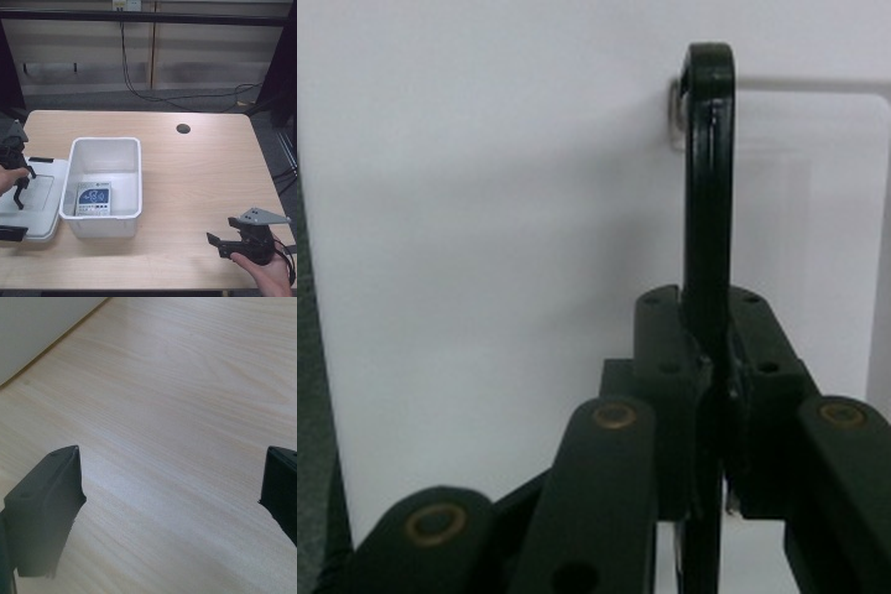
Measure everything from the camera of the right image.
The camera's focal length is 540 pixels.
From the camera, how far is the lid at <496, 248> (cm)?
About 18.0cm
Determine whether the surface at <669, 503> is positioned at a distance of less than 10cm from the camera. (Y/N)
Y
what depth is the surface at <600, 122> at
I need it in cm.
About 16.9cm
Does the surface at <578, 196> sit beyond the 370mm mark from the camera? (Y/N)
N
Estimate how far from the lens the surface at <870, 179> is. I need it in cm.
About 16.7cm
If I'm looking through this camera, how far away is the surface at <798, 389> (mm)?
About 76mm
